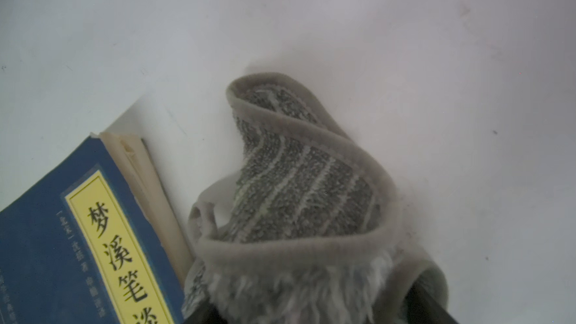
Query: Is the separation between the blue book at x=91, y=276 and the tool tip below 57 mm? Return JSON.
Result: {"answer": false}
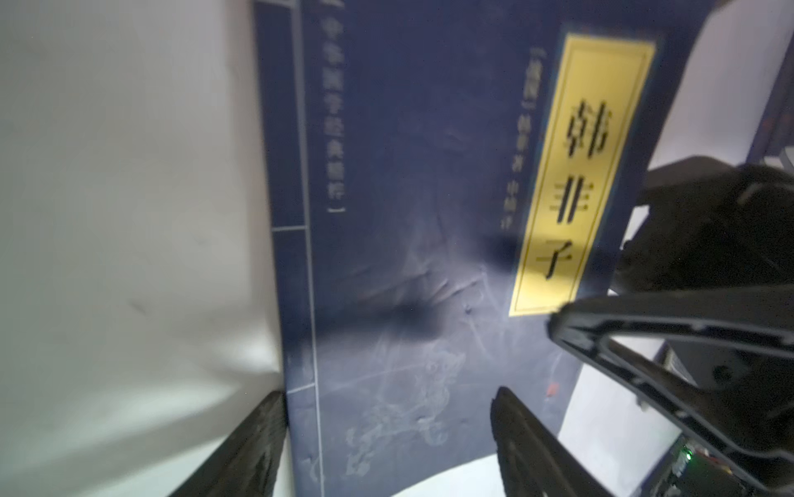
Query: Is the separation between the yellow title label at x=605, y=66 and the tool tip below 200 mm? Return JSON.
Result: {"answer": true}
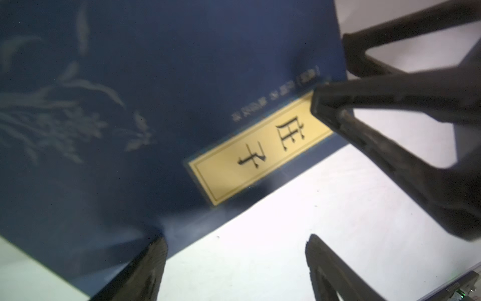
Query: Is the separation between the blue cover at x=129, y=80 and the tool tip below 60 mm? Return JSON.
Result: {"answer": false}
